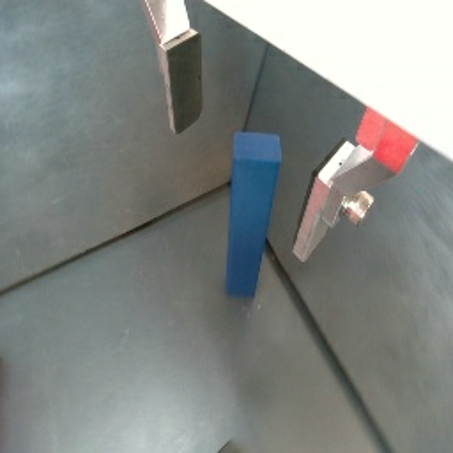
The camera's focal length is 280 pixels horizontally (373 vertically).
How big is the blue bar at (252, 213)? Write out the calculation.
Physical size ≈ 14.6 cm
Edge pixels: (247, 297), (258, 134)
Size in pixels = √((258 − 247)² + (297 − 134)²) = 163 px
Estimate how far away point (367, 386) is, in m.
0.246
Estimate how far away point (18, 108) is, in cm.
27.9
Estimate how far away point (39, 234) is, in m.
0.298
